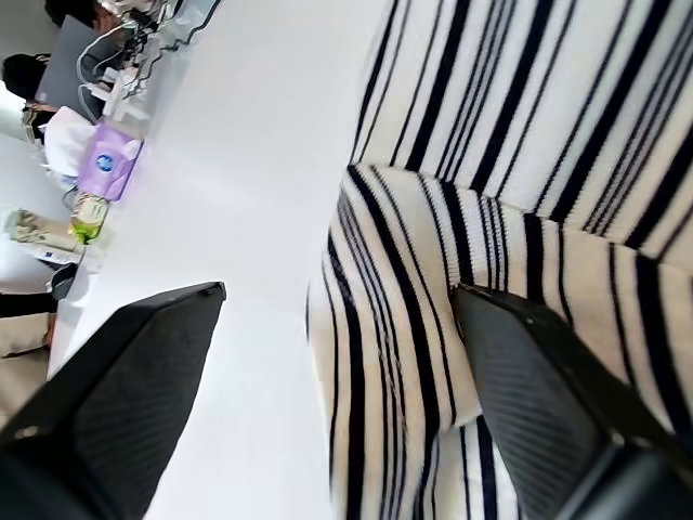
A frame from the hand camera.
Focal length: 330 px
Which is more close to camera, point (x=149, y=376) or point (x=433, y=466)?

point (x=149, y=376)

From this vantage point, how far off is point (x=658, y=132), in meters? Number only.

0.080

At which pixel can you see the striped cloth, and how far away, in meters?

(x=521, y=129), 0.098 m

